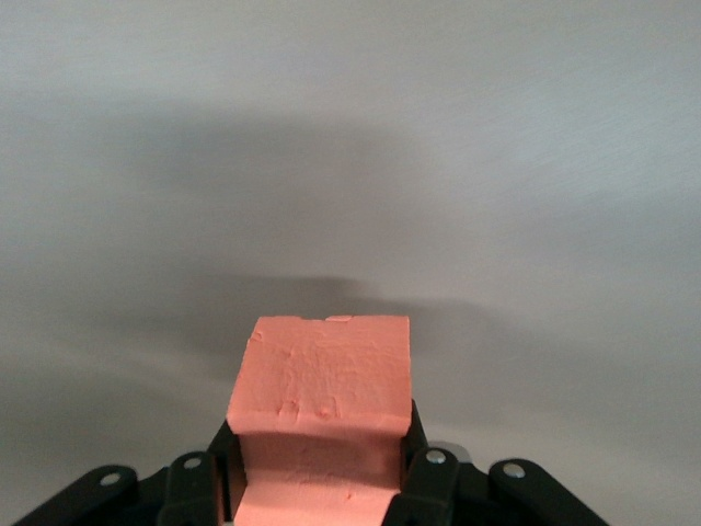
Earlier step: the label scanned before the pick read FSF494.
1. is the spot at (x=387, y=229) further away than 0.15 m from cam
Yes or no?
yes
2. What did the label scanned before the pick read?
It read FSF494.
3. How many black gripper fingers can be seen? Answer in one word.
Two
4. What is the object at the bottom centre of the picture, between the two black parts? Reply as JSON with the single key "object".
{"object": "orange-pink block"}
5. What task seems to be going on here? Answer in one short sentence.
A gripper is holding a block above a plain grey surface.
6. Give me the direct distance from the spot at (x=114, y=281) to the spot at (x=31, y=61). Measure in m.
0.128 m
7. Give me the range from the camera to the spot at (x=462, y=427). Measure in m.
0.259 m
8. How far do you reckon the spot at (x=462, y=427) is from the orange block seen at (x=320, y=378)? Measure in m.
0.153 m
